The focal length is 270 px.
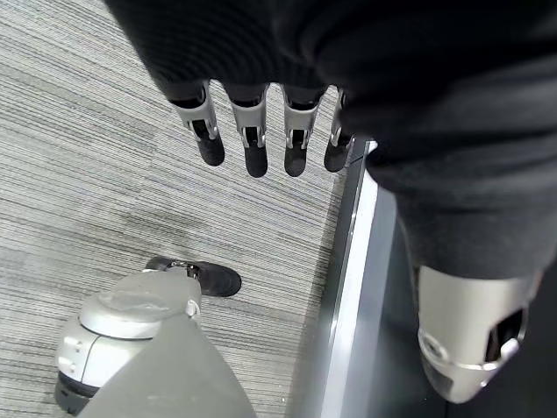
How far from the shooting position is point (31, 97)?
0.492m

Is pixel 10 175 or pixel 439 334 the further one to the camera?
pixel 10 175

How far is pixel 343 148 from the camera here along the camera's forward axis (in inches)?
6.54

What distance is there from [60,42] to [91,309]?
1.839ft

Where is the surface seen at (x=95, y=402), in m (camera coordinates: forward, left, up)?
(0.121, 0.083, -0.088)

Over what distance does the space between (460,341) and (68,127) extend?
0.627 m

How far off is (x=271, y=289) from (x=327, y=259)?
14.6 cm

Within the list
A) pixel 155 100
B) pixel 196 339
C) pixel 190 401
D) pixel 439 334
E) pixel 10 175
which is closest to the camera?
pixel 439 334

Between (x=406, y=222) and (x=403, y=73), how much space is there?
0.033 metres

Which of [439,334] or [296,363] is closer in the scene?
[439,334]

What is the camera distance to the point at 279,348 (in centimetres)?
54.5

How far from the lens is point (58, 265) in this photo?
1.513 ft

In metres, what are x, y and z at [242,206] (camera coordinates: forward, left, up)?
(0.572, 0.075, 0.005)

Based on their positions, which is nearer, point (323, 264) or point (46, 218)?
point (46, 218)

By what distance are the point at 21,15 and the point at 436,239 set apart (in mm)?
756

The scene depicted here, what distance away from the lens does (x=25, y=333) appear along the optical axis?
1.413ft

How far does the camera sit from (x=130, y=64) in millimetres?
557

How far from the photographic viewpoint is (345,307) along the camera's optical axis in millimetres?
475

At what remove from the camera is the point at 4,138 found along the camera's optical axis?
470 millimetres

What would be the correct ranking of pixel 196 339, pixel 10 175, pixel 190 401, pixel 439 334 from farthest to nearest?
1. pixel 10 175
2. pixel 196 339
3. pixel 190 401
4. pixel 439 334

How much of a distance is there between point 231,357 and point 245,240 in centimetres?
22.6

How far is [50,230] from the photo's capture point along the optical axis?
46.7cm

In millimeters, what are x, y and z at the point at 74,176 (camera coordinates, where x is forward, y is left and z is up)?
(492, 353, 56)
